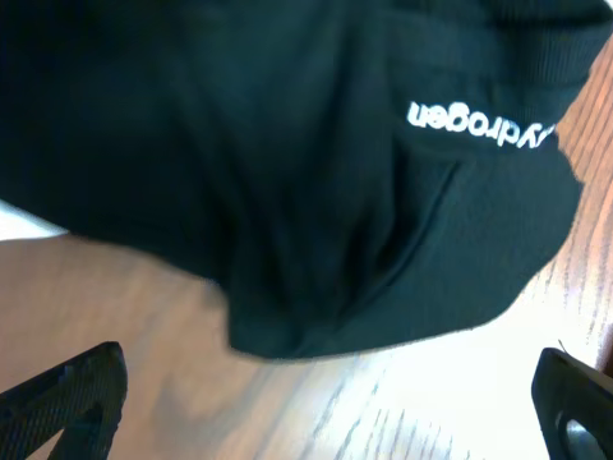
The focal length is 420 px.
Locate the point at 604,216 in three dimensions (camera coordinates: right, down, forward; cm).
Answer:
(15.1, -0.7, 19.9)

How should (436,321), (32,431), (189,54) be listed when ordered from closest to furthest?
1. (32,431)
2. (189,54)
3. (436,321)

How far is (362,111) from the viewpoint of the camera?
0.176 metres

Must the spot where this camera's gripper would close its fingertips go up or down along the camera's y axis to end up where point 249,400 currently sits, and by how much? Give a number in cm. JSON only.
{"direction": "down", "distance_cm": 4.8}

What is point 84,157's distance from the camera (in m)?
0.182

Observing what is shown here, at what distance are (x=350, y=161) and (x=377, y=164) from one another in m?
0.012

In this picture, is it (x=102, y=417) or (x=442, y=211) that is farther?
(x=442, y=211)

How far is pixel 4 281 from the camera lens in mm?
199

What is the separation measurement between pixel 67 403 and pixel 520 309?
0.637ft

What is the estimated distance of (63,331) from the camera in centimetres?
20.0

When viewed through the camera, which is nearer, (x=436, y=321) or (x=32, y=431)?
(x=32, y=431)

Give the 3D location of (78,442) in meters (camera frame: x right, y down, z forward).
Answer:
(-0.045, 0.042, 0.085)

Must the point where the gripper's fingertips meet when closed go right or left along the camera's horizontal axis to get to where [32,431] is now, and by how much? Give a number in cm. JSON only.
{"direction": "left", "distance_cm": 5.0}

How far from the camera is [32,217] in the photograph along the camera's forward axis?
19.1cm

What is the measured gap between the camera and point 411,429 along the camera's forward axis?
202mm

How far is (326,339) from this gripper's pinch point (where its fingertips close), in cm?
9.3

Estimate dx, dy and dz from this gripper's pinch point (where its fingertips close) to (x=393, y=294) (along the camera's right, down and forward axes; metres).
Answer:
(0.035, -0.005, 0.091)

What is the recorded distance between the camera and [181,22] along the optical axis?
0.169m

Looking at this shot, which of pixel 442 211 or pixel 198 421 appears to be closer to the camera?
pixel 442 211

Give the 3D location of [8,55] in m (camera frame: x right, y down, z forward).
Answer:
(-0.125, -0.073, 0.180)

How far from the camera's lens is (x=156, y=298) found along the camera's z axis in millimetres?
200

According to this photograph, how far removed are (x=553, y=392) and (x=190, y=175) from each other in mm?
153

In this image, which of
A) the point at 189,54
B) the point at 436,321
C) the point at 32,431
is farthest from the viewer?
the point at 436,321

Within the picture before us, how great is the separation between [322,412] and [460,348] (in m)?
0.075

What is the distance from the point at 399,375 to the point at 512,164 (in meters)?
0.115

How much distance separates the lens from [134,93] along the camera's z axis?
17.6cm
